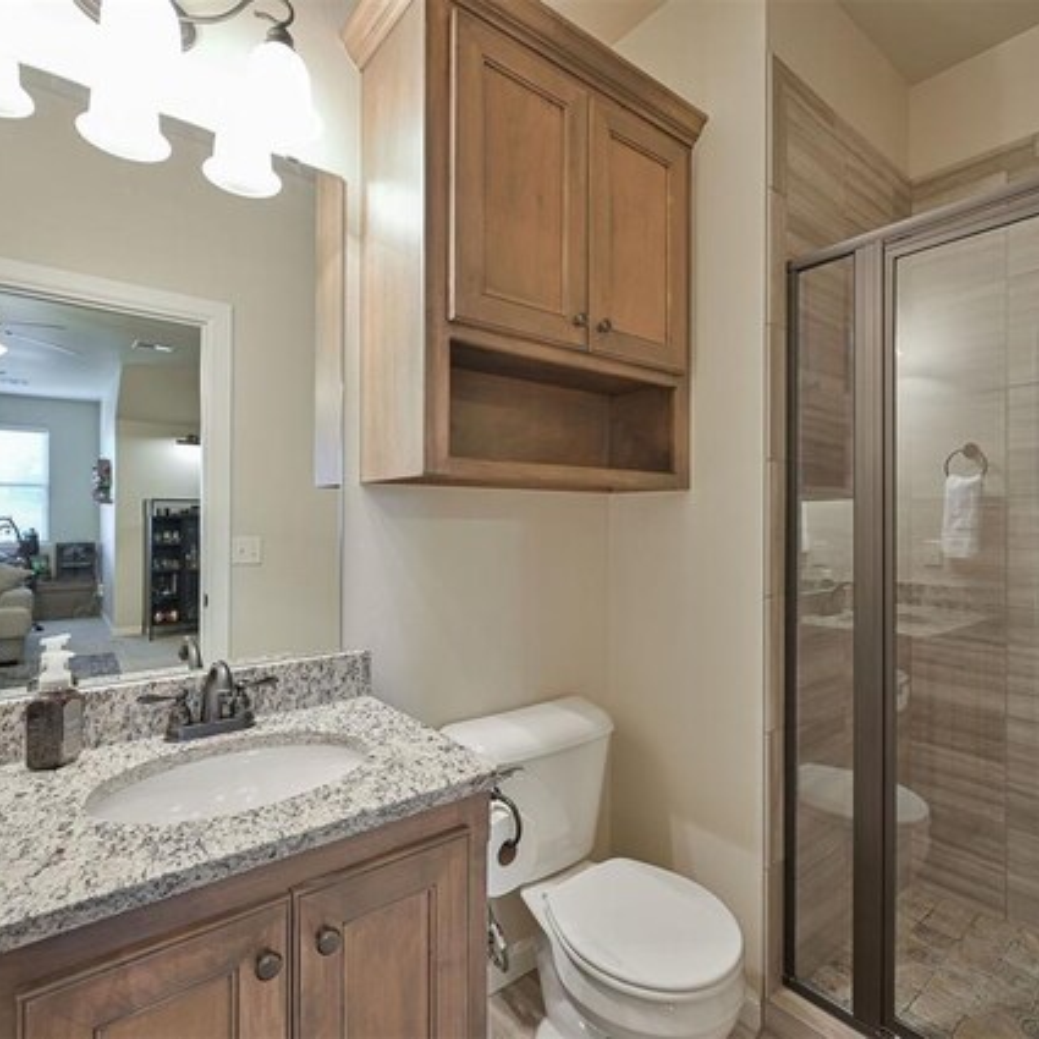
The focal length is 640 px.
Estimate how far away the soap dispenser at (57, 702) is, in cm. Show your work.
Edge pixels: (54, 635), (53, 769)
True size ≈ 22.0 cm
Size in the image = √((54 - 53)² + (769 - 635)²) = 134 px
Distance = focal length · true size / size in the image = 640 · 22.0 / 134 = 105.1 cm
